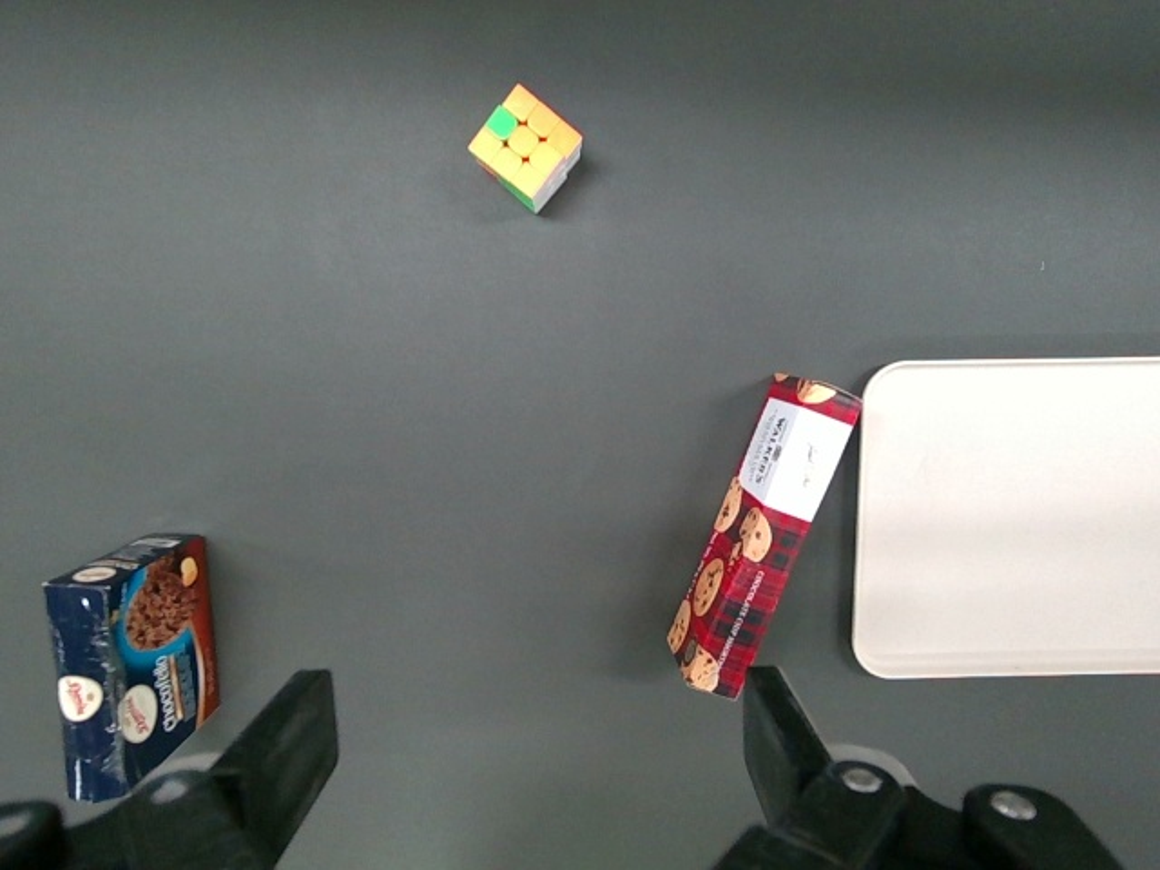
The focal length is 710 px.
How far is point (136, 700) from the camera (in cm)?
50.0
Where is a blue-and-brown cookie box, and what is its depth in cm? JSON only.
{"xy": [131, 657], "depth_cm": 49.4}
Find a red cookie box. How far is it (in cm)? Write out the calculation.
Position in the image: (765, 531)
Endpoints: (693, 685), (822, 383)
Size in the image = √((822 − 693)² + (685 − 383)²) = 328 px
True size ≈ 23.0 cm
Depth = focal length × true size / size in the image = 710 × 23.0 / 328 = 49.8 cm
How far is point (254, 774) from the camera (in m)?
0.114
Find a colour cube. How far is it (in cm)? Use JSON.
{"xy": [524, 145], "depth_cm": 47.7}
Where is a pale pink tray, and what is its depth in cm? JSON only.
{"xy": [1010, 515], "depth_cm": 57.2}
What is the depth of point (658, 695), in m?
0.594
